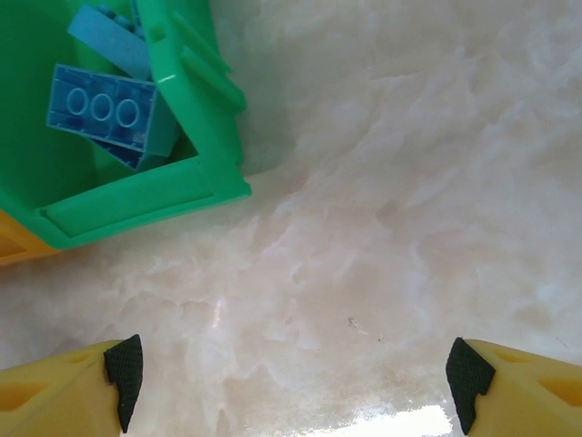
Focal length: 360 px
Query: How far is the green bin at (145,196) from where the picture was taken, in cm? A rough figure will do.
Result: Roughly 17 centimetres
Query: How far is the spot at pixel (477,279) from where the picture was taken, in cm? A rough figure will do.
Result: Roughly 17 centimetres
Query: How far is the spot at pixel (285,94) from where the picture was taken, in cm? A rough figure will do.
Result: Roughly 20 centimetres
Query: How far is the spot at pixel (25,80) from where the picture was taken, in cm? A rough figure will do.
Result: Roughly 20 centimetres
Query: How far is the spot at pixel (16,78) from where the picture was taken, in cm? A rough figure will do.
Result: Roughly 19 centimetres
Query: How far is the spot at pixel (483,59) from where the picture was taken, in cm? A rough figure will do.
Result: Roughly 17 centimetres
